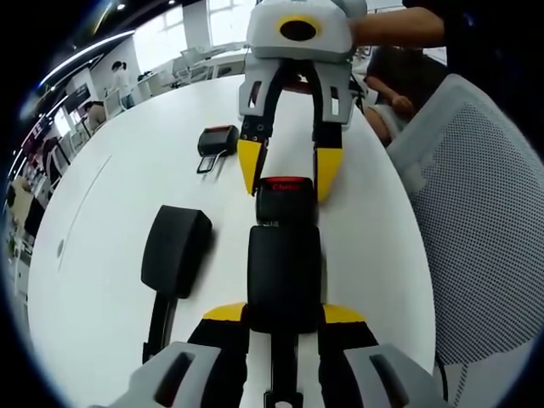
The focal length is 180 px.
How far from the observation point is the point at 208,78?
1.612 metres

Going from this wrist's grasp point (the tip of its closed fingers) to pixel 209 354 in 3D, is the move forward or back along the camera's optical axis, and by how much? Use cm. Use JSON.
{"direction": "back", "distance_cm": 6.6}

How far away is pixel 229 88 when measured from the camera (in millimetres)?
389

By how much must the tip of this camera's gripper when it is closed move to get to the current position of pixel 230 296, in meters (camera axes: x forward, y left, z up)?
(0.018, 0.044, -0.007)

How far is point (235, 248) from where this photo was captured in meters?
0.156

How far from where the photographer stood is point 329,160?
0.470 feet

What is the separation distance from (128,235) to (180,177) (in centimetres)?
10.2

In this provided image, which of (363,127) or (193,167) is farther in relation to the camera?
(363,127)

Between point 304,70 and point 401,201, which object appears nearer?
point 304,70

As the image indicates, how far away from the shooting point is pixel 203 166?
8.23 inches

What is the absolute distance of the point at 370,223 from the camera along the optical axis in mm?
168

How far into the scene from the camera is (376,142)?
0.242 metres

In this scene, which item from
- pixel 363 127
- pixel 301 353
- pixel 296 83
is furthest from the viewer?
pixel 363 127

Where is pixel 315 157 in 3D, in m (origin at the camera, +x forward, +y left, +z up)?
(0.145, -0.030, 0.050)

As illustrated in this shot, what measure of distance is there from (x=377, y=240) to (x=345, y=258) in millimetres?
41

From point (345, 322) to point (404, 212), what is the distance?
6.24 inches

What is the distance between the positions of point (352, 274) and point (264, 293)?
0.080m

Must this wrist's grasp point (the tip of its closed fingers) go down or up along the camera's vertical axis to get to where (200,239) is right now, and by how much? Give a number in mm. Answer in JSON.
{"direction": "up", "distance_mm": 38}

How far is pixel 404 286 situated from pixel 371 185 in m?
0.120

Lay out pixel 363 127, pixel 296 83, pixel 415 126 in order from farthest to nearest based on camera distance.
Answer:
pixel 363 127 → pixel 415 126 → pixel 296 83

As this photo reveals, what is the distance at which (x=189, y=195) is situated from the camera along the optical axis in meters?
0.188

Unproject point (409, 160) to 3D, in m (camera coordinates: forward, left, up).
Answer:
(0.206, -0.189, 0.082)

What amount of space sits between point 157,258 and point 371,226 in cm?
19.9

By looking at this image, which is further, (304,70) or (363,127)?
(363,127)

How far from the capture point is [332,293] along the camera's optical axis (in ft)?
0.442

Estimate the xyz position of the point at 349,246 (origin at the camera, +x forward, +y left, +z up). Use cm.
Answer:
(15.6, -6.4, -2.8)

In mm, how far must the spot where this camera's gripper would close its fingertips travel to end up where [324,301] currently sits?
37
